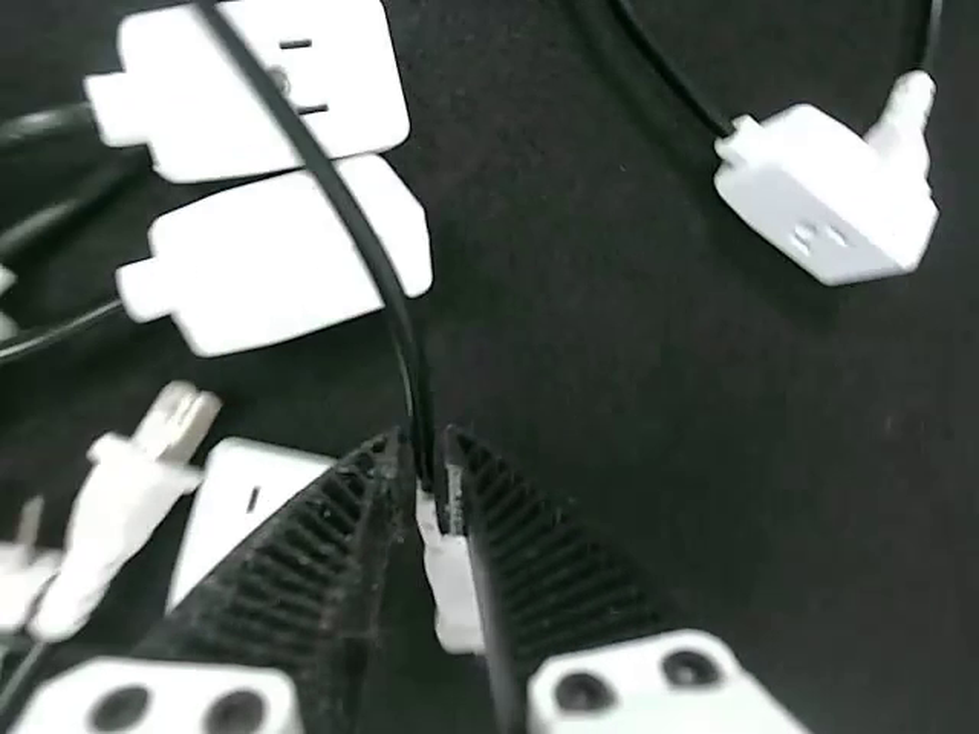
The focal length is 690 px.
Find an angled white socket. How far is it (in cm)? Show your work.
Pixel: (834, 190)
Opposite edges: (740, 216), (930, 166)
Size in the image = sqrt((930 - 740)^2 + (216 - 166)^2) = 196 px
Physical size: about 5.2 cm
Depth = focal length * physical size / size in the image = 690 * 5.2 / 196 = 18.3 cm
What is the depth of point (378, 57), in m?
0.135
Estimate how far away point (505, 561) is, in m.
0.098
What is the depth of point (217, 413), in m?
0.155
